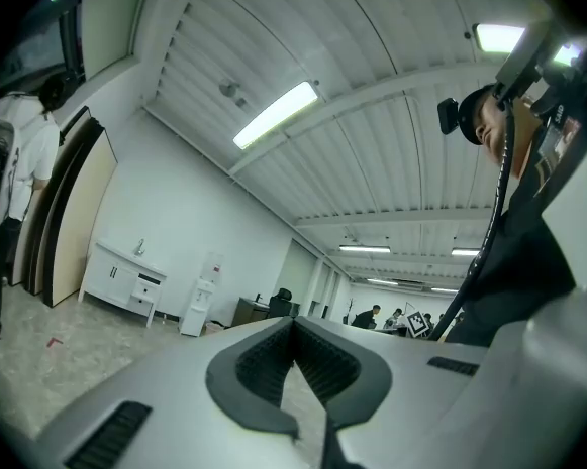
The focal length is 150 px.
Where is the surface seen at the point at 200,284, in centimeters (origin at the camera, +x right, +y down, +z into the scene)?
(-136.1, 72.6, 195.7)

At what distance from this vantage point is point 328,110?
1217 mm

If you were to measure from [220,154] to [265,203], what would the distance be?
128.7 cm

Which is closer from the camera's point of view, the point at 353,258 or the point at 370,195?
the point at 370,195

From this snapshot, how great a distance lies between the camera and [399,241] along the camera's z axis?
311.4 cm

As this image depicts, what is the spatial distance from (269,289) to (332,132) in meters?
3.27

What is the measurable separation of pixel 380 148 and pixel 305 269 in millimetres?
3884

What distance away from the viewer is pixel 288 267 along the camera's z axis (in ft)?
13.53

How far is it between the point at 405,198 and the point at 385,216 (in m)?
0.49

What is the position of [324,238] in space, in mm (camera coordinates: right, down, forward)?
(910, 114, 4377)

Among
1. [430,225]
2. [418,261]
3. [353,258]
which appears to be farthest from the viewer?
[353,258]

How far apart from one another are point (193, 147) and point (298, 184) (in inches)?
79.70

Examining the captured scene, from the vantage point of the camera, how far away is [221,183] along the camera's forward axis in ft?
8.81

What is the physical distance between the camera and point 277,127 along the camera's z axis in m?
1.74

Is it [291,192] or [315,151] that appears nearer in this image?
[315,151]

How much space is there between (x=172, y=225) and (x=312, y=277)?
4.14 meters

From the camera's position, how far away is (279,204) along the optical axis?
3.47 metres

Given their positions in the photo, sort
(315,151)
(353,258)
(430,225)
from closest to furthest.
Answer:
(315,151), (430,225), (353,258)

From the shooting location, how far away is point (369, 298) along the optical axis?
5.35 m

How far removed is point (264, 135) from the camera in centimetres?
193.1

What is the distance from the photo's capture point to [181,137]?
82.08 inches

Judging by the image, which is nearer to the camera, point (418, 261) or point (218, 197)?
point (218, 197)

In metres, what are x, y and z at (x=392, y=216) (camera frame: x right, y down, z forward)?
(1.691, -0.329, 2.351)
